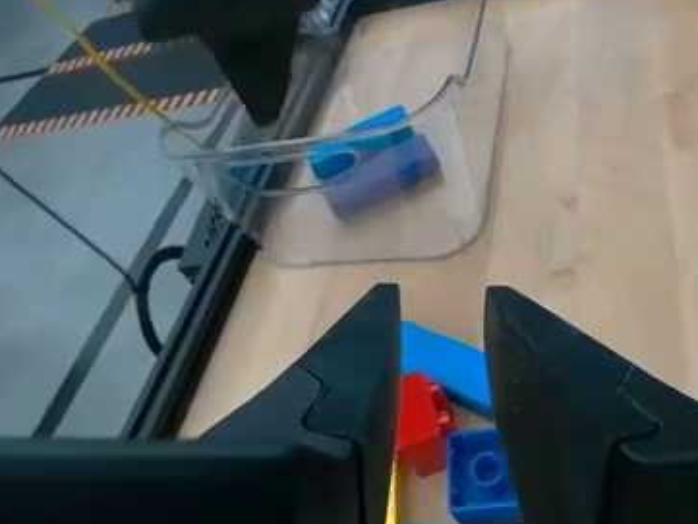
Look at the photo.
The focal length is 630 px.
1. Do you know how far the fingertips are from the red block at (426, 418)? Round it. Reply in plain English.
The Euclidean distance from the gripper fingertips to the red block at (426, 418) is 7 inches.
